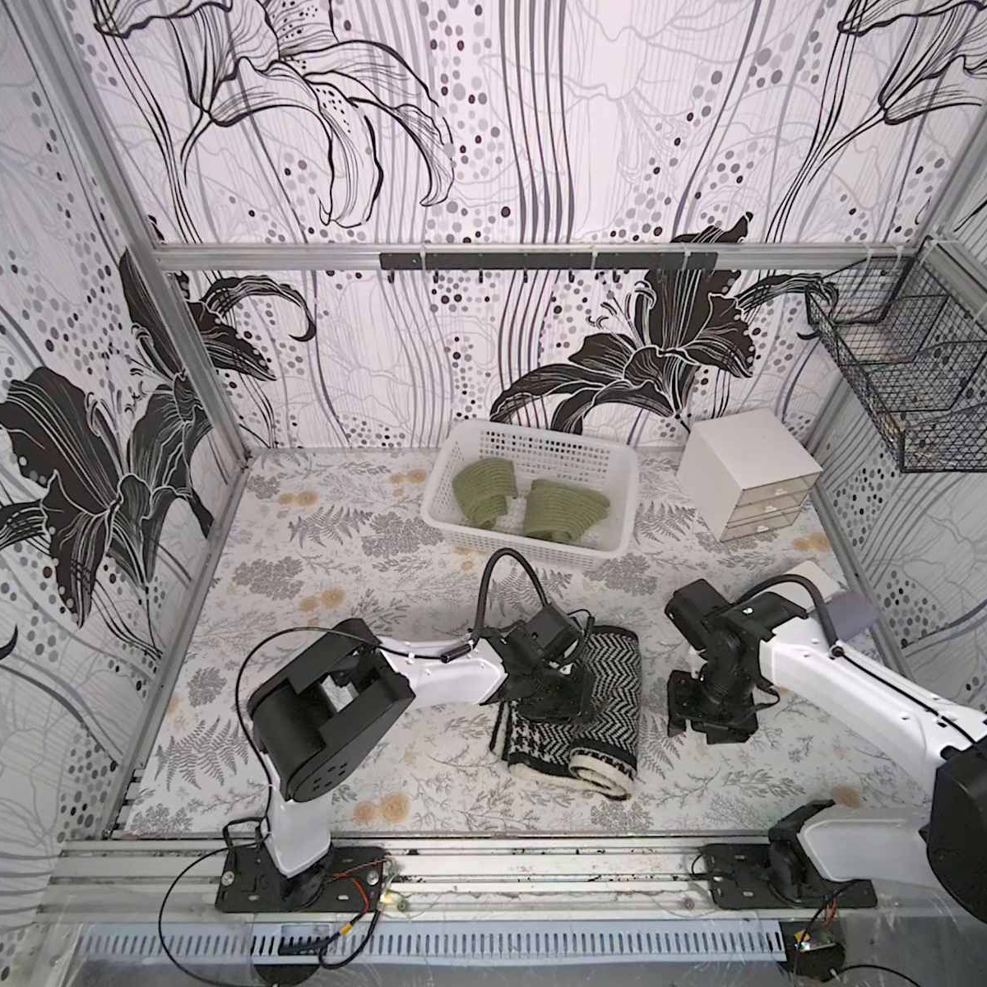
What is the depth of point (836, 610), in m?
0.963
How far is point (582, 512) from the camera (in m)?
1.047
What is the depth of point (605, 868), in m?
0.761
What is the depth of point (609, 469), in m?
1.125
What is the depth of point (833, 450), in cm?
121.2
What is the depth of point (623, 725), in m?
0.808
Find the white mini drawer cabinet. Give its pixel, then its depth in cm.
(746, 474), 99.9 cm
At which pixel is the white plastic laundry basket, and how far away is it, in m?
(576, 493), 1.053 m
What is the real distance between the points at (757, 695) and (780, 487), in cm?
34.2
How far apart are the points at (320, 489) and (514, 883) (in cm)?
75.0
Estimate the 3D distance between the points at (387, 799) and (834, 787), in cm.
60.8
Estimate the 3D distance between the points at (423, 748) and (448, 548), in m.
0.348
